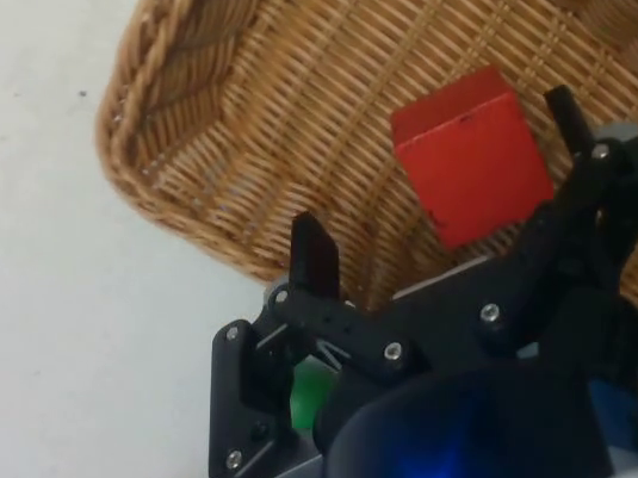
In terms of depth, which comes first from the camera: the surface at <38, 355> or the surface at <389, 150>? Answer: The surface at <389, 150>.
What is the direct line distance between the surface at <178, 180> and the surface at <38, 355>? Answer: About 16.4 cm.
Which of the surface at <5, 172> and the surface at <178, 180> is the camera farther from? Answer: The surface at <5, 172>.
What distance is the surface at <630, 23> from the camera at? Answer: About 27.8 cm.
Let me know whether the surface at <41, 10> is farther from the camera than 64 cm. True or false? Answer: False.
